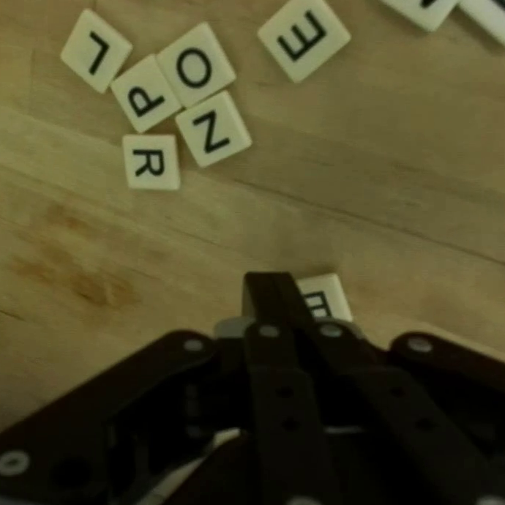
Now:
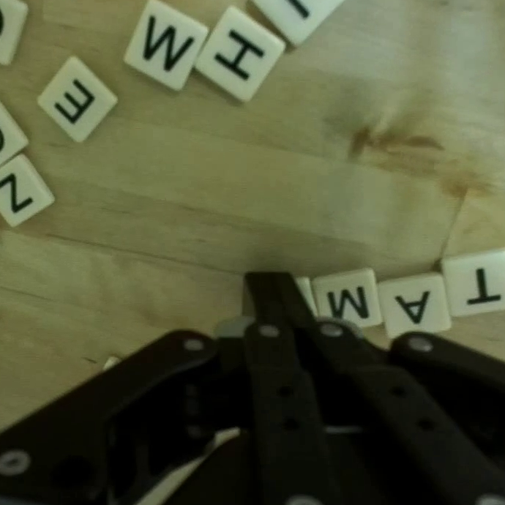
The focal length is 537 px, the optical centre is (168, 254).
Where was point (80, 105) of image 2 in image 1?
[307, 41]
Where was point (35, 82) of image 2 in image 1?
[257, 11]
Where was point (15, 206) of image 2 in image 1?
[209, 146]
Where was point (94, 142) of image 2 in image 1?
[311, 84]
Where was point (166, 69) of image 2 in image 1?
[423, 5]
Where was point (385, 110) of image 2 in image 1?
out of view
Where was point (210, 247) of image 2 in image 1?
[420, 211]
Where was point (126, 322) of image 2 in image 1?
[302, 280]
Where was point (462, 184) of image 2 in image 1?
out of view
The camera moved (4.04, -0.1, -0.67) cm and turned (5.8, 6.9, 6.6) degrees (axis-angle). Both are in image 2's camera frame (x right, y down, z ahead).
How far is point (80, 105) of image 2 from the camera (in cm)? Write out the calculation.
In image 1: (307, 41)
Lens distortion: small
Corrected for the turn = (307, 41) rotated by (-5.8, -6.9, -6.6) degrees = (216, 95)
Shift in x = 216 - 80 = 136 px
Pixels from centre = 216 - 168 = 48 px
Depth = (focal length · move right - pixels from centre · move ahead) / shift = (537 · 4.04 - 48 · (-0.67)) / 136 = (2169.48 - (-32.16)) / 136 = 2201.64 / 136 = 16.2 cm
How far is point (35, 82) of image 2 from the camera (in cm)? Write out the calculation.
In image 1: (257, 11)
Lens distortion: small
Corrected for the turn = (257, 11) rotated by (-5.8, -6.9, -6.6) degrees = (165, 71)
Shift in x = 165 - 35 = 130 px
Pixels from centre = 165 - 168 = -3 px
Depth = (focal length · move right - pixels from centre · move ahead) / shift = (537 · 4.04 - (-3) · (-0.67)) / 130 = (2169.48 - 2.01) / 130 = 2167.47 / 130 = 16.7 cm
